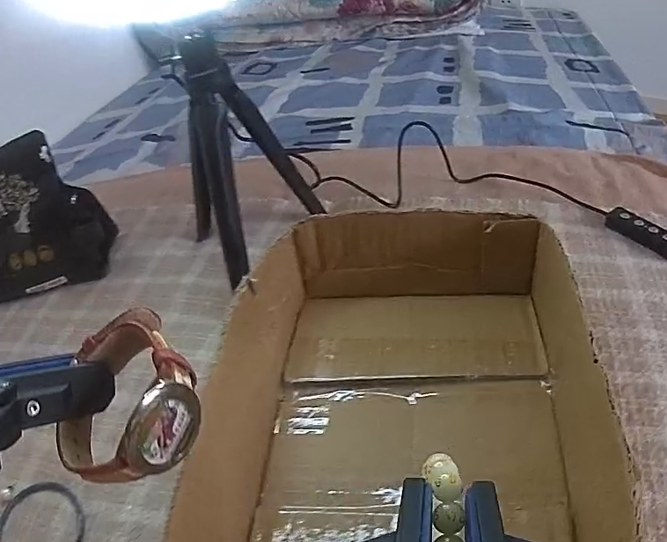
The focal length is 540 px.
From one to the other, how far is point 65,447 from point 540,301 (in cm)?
27.4

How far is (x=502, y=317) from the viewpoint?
13.01 inches

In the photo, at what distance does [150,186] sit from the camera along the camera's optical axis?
59.2cm

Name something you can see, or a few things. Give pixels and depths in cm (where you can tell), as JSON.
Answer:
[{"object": "pale green bead bracelet", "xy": [445, 523]}, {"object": "box", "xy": [426, 375], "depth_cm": 30.3}, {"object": "watch", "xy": [159, 421], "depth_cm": 16.6}, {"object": "dark bangle", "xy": [40, 535]}, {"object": "ring-light tripod", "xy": [215, 164]}]

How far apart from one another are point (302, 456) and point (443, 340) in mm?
112

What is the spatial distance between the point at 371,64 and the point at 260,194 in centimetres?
50.0

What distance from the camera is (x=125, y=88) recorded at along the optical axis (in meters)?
1.14

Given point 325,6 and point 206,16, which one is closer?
point 206,16

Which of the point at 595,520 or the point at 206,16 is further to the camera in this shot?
the point at 206,16

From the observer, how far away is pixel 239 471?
0.25 meters

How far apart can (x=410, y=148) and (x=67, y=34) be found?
2.627 ft

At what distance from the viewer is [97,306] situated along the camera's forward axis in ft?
1.41

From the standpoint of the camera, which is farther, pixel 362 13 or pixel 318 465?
pixel 362 13

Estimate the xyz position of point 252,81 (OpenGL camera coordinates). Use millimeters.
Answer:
(-152, 335, -913)

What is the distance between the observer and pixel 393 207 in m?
0.47

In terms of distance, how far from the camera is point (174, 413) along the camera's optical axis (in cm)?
17.0

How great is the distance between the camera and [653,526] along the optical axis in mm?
205

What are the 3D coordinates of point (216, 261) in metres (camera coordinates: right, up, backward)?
(-0.099, 0.009, -0.449)
